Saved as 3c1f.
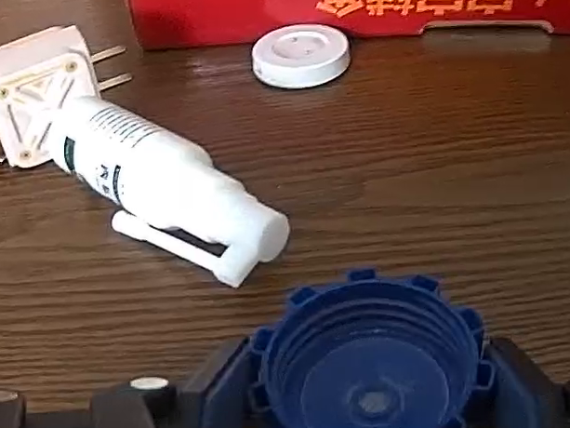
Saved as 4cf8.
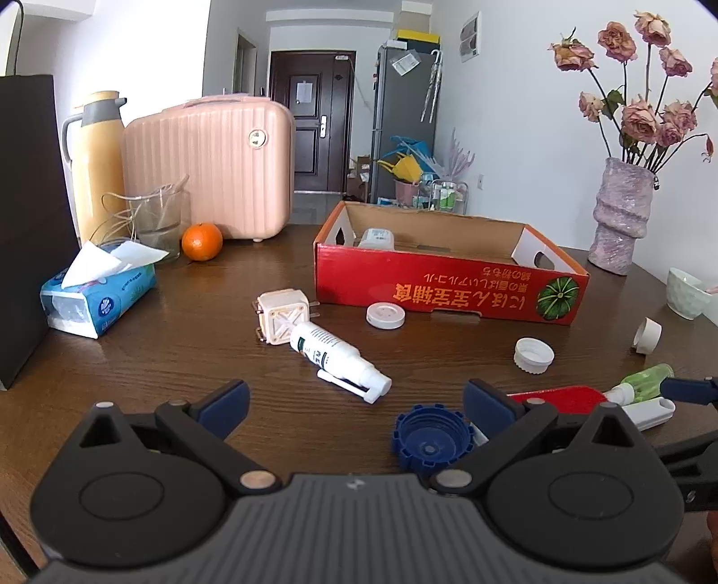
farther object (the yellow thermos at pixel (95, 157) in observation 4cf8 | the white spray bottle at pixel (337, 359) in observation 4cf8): The yellow thermos.
